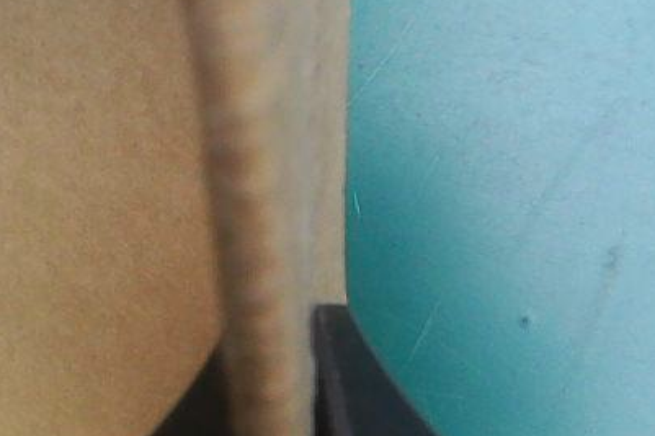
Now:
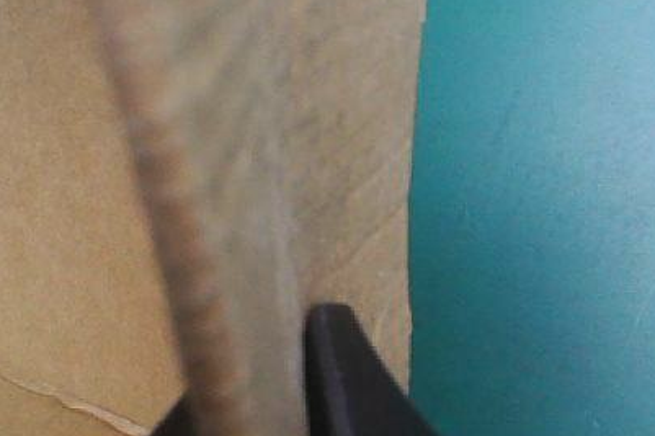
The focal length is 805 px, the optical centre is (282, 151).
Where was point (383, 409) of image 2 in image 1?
on the gripper
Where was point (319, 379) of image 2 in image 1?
on the gripper
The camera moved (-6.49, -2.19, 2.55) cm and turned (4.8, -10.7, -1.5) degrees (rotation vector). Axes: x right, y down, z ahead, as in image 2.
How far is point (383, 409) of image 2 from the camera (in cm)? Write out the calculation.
Same point in image 1: it moves with the camera, so can't triangulate
Estimated depth ≈ 8.9 cm
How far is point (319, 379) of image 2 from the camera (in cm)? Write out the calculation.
Same point in image 1: it moves with the camera, so can't triangulate
Estimated depth ≈ 9.7 cm
